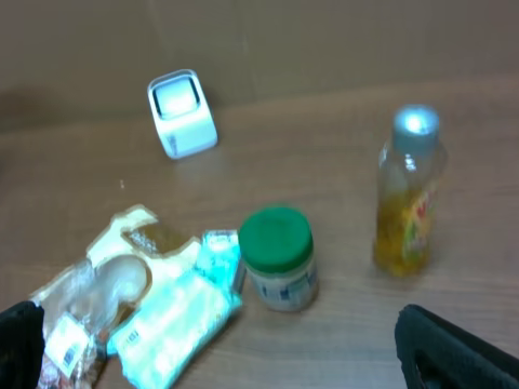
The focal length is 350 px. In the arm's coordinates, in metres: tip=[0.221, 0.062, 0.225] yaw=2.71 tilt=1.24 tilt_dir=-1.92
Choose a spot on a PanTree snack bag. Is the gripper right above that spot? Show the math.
PanTree snack bag: pixel (141, 254)
Going straight down, the gripper lands: below the picture
Error right in the picture ≈ -0.158 m
Error up in the picture ≈ 0.200 m
Picture right, in the arm's axes = (cos(yaw), sin(yaw)) = (cos(2.71), sin(2.71)) = (-0.908, 0.418)
Picture up, in the arm's axes = (-sin(yaw), cos(yaw)) = (-0.418, -0.908)
Move = error right * picture right + error up * picture up = -0.158 * (-0.908, 0.418) + 0.200 * (-0.418, -0.908) = (0.060, -0.248) m
New position = tip + move = (0.221, 0.062) + (0.060, -0.248) = (0.281, -0.186) m
Distance to move = sqrt(0.060^2 + (-0.248)^2) = 0.255 m
Lined up (within 0.02 m)? 0.255 >= 0.02, so no
